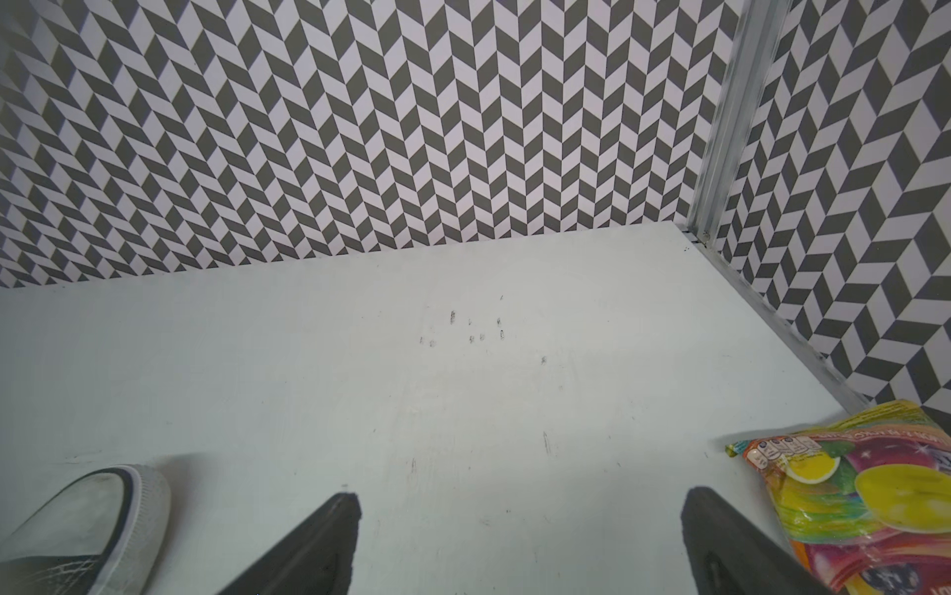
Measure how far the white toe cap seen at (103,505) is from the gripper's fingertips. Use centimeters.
28.1 cm in a straight line.
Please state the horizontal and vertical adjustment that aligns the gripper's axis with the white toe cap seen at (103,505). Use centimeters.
It's 24.9 cm to the left and 11.0 cm down.
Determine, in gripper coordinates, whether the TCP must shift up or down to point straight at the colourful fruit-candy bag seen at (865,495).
It's down.
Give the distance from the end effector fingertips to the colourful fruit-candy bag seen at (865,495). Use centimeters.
20.1 cm, roughly.
